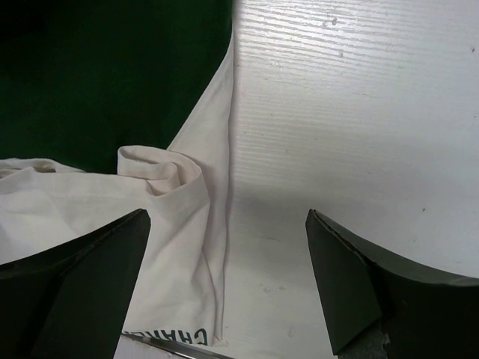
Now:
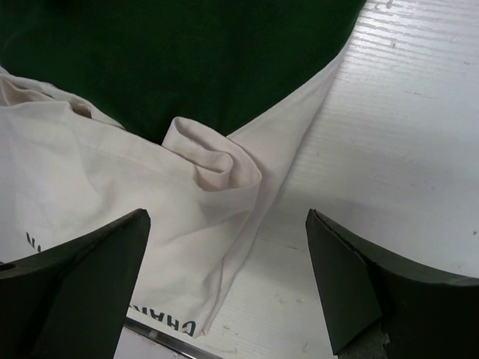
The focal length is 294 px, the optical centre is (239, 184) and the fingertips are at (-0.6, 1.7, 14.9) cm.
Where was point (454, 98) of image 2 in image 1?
[394, 96]
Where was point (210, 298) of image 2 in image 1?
[208, 299]
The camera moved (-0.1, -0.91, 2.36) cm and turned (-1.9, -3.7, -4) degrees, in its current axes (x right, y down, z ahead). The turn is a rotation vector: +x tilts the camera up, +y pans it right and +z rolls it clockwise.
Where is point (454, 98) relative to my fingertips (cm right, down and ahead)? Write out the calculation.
In image 1: (394, 96)
Lens distortion: small
With the camera's turn undone = (394, 96) rotated by (1.9, 3.7, 4) degrees = (427, 94)
Shift in x = 427 - 454 = -27 px
Pixels from centre = 427 - 239 = 188 px
Depth = (focal length * move right - pixels from centre * move ahead) / shift = (294 * (-0.1) - 188 * 2.36) / (-27) = (-29.4 - 443.68) / (-27) = -473.08 / (-27) = 17.5 cm
Right of the camera: about 13.0 cm
Down from the camera: about -5.2 cm
Offset = (right, down, depth) - fingertips = (13.0, -5.2, 17.5) - (-0.6, 1.7, 14.9) = (13.6, -6.9, 2.6) cm
If I closed now, would that point be between the fingertips? no
